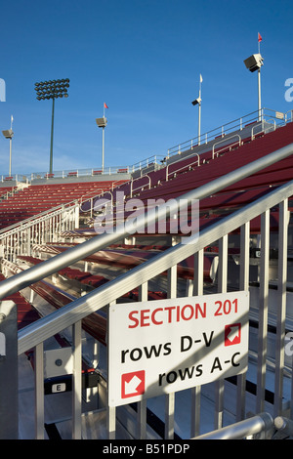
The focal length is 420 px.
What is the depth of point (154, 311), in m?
1.435
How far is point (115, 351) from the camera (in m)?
1.385
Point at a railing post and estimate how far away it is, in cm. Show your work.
Location: (280, 307)
Opposite edges: (278, 414), (286, 199)
Size in the image = sqrt((286 - 278)^2 + (414 - 199)^2) = 215 px
Physical size ≈ 92.1 cm
Distance from the camera = focal length * physical size / size in the image = 420 * 92.1 / 215 = 179.9 cm
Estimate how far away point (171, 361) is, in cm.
147.3
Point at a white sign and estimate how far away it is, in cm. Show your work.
Location: (175, 344)
Opposite edges: (108, 366), (247, 320)
Size in the image = sqrt((247 - 108)^2 + (366 - 320)^2) = 146 px
Physical size ≈ 51.8 cm
Distance from the camera = focal length * physical size / size in the image = 420 * 51.8 / 146 = 149.0 cm
